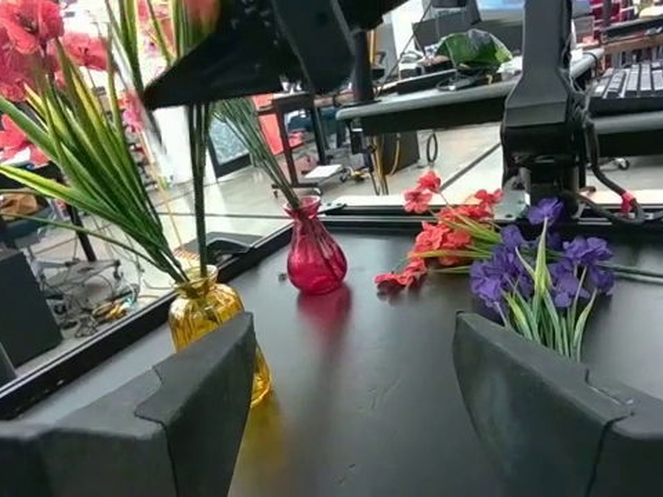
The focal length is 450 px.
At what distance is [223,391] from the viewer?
78 mm

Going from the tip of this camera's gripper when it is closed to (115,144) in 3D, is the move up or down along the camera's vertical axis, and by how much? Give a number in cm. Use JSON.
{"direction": "up", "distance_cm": 8.2}

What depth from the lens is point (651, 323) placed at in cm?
34.6

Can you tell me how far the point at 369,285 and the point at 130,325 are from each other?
10.79 inches

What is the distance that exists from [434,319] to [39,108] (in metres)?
0.338

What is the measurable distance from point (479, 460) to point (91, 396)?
0.343 m

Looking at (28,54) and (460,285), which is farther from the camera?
(460,285)

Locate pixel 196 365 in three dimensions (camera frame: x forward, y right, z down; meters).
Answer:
(0.074, -0.023, 0.020)

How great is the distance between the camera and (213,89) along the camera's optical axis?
9.67 inches

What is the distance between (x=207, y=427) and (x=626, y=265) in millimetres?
467

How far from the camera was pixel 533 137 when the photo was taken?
1.589 feet

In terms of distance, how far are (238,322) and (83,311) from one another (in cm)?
316.8

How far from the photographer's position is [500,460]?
8.5 centimetres

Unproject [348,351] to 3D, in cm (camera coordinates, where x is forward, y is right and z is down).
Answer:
(39.0, 1.5, 9.0)

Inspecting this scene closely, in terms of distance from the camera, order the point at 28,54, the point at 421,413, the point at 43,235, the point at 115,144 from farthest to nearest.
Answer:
the point at 43,235
the point at 421,413
the point at 115,144
the point at 28,54

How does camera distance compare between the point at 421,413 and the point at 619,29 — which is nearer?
the point at 421,413

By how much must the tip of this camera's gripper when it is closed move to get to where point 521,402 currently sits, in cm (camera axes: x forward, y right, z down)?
(-3.2, 2.7, 0.6)

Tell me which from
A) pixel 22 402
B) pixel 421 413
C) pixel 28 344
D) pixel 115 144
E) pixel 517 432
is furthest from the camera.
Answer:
pixel 28 344

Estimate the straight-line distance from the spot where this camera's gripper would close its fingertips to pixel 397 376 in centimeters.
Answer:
25.5

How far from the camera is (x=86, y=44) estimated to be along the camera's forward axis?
0.238 m

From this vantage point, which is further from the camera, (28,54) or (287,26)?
(28,54)

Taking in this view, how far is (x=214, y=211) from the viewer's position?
438.5 cm

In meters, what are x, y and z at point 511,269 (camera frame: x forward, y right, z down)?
(0.410, 0.162, 0.020)

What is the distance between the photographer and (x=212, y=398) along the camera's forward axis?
72 mm

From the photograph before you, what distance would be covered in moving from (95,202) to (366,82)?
2.821 ft

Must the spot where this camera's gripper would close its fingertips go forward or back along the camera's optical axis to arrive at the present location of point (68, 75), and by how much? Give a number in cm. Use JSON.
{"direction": "forward", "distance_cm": 12.2}

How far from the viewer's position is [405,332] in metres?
0.401
